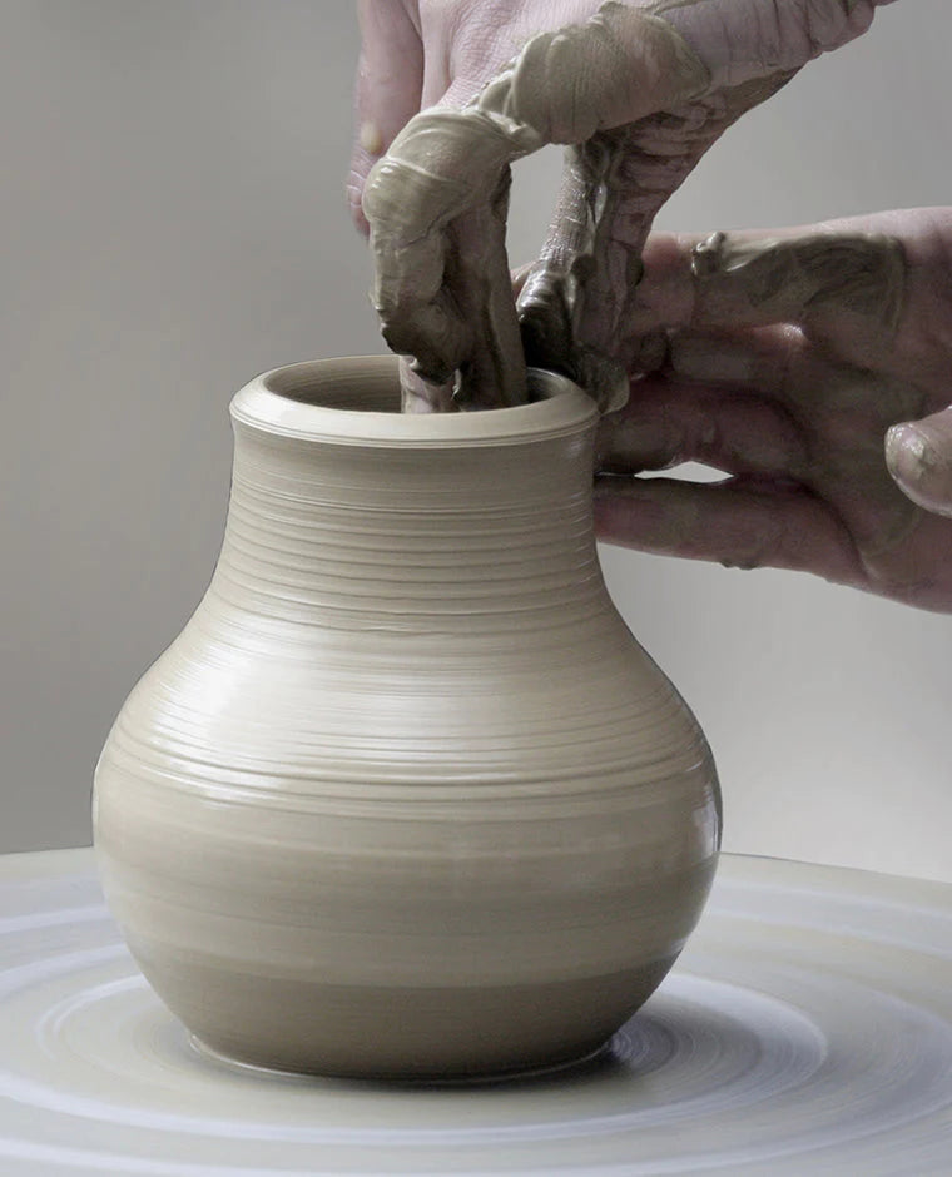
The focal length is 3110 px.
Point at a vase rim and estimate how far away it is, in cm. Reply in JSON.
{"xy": [381, 418], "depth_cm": 73.1}
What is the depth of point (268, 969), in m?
0.73
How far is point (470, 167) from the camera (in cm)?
75.0
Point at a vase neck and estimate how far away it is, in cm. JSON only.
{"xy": [407, 531], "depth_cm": 73.3}
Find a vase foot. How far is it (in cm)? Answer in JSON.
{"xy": [419, 1079], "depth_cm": 74.2}
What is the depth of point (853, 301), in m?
0.90
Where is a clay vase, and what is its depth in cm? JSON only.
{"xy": [405, 753], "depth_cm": 71.8}
